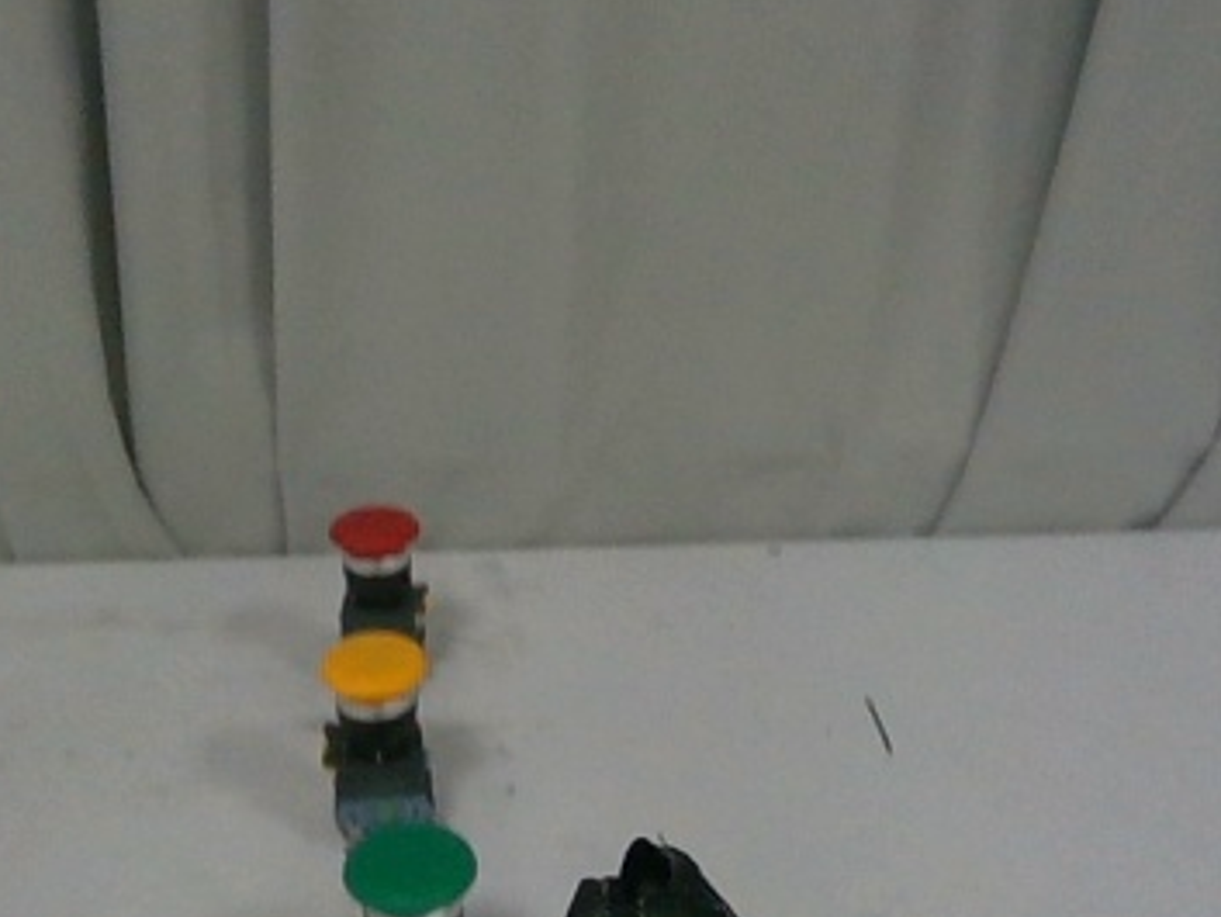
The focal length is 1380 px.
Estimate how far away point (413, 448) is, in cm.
66.6
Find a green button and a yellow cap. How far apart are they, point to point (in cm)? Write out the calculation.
Green button: at (409, 873), depth ≈ 38.5 cm
Yellow cap: at (371, 669), depth ≈ 47.8 cm
Difference in the image plane ≈ 5.5 cm
Depth difference = 47.8 - 38.5 = 9.3 cm
Total distance = √(difference in the image plane² + depth difference²) = √(5.5² + 9.3²) = 10.8 cm
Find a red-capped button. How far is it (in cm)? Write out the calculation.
Location: (371, 531)
Edges: (330, 532), (416, 532)
Size in the image = 416 - 330 = 86 px
Actual size ≈ 3.6 cm
Depth = focal length × actual size / size in the image = 1380 × 3.6 / 86 = 57.8 cm
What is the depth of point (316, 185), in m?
0.581
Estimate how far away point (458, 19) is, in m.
0.547
